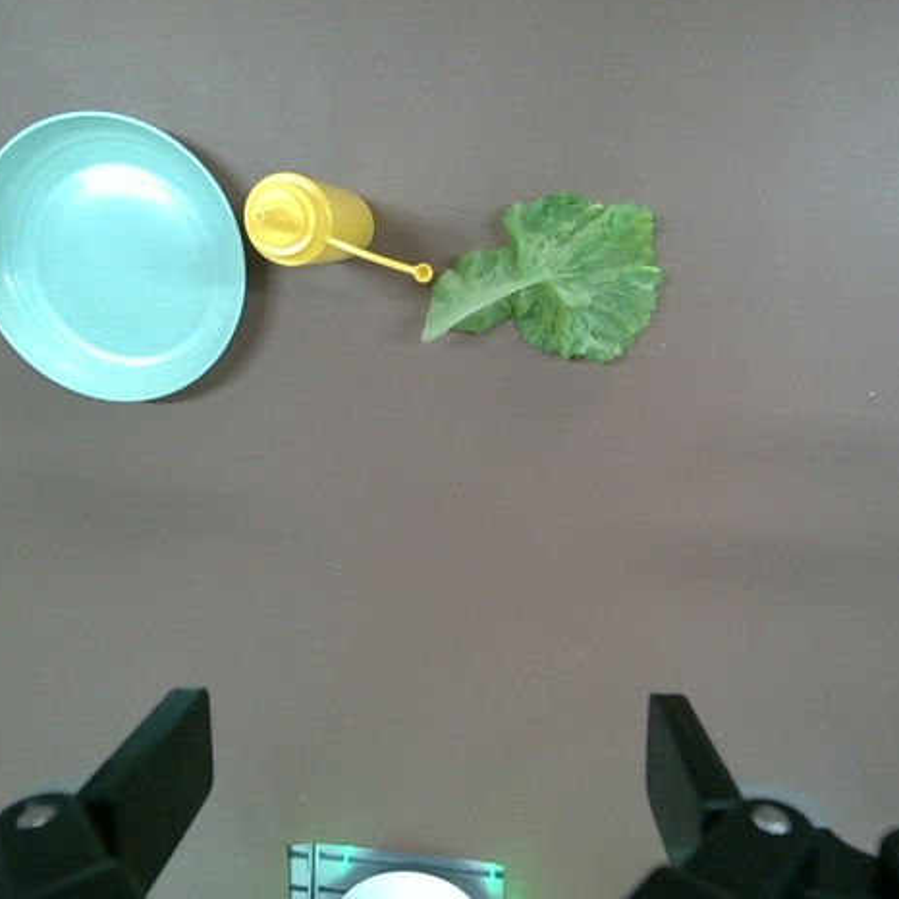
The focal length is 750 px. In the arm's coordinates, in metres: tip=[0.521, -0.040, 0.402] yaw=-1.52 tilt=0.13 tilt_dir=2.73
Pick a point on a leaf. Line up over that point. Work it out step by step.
Leaf: pixel (577, 276)
Spot straight below the gripper: (497, 391)
Gap right in the image ≈ 0.056 m
Gap up in the image ≈ 0.084 m
Image right, in the arm's axes = (cos(yaw), sin(yaw)) = (cos(-1.52), sin(-1.52)) = (0.051, -0.999)
Image up, in the arm's axes = (-sin(yaw), cos(yaw)) = (0.999, 0.051)
Move = gap right × image right + gap up × image up = 0.056 × (0.051, -0.999) + 0.084 × (0.999, 0.051) = (0.087, -0.052) m
Goal = tip + move = (0.521, -0.040) + (0.087, -0.052) = (0.608, -0.092) m
Distance to move = √(0.087² + (-0.052)²) = 0.101 m
Lined up already (within 0.02 m)? 0.101 ≥ 0.02, so no
